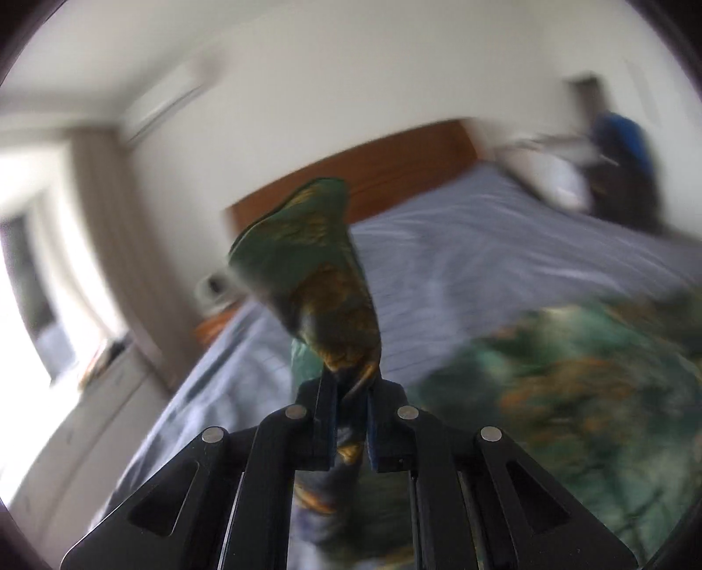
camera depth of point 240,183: 5.4 feet
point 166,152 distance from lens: 4.9 feet
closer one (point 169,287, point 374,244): point 374,244
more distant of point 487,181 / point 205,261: point 205,261
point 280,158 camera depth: 5.3 feet
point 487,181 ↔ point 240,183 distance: 5.4 feet
